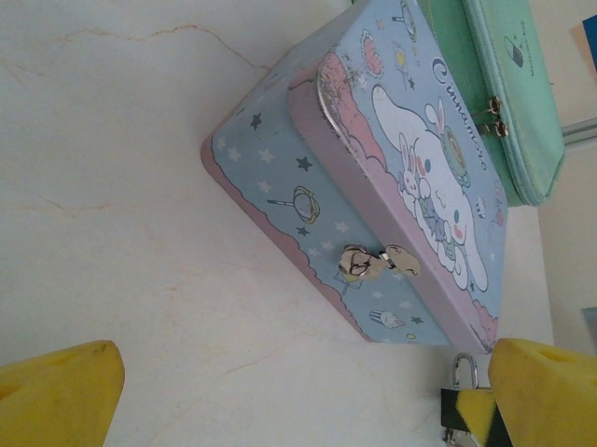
depth check: the spot at (286,381) vs the spot at (13,337), which is farther
Answer:
spot at (286,381)
what is distance of the spot at (492,21) to the camera
Give it in centimeters. Digits only.
Answer:
26.6
From this vantage point, how far off is the spot at (173,332) in centimeters? Digits only.
Answer:
14.8
Find the distance between the spot at (277,329) and the camera. Give it in centimeters. Digits only.
Answer:
18.7
Camera-to-spot at (76,405) range in centimeters? Digits only.
Answer:
7.7
